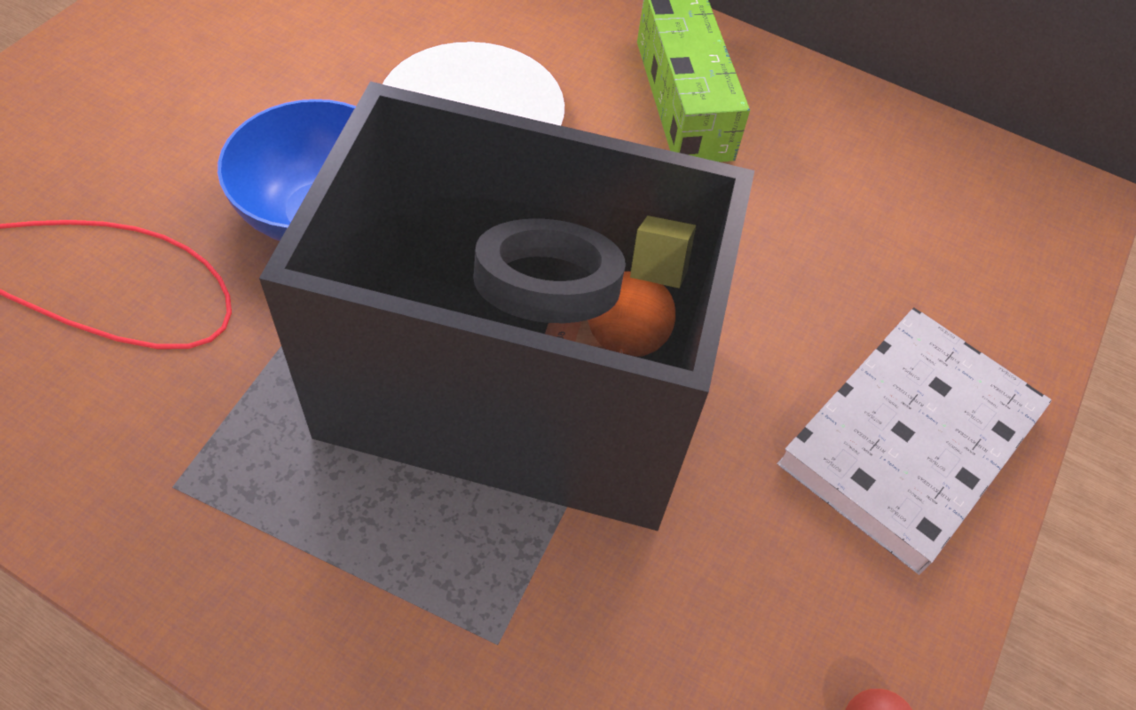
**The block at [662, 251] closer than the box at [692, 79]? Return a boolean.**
true

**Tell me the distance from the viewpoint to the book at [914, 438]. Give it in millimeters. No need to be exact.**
I'd estimate 816 millimeters.

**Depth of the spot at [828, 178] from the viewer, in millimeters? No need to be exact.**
Roughly 1019 millimeters.

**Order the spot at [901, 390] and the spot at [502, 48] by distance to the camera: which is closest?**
It looks like the spot at [901, 390] is nearer.

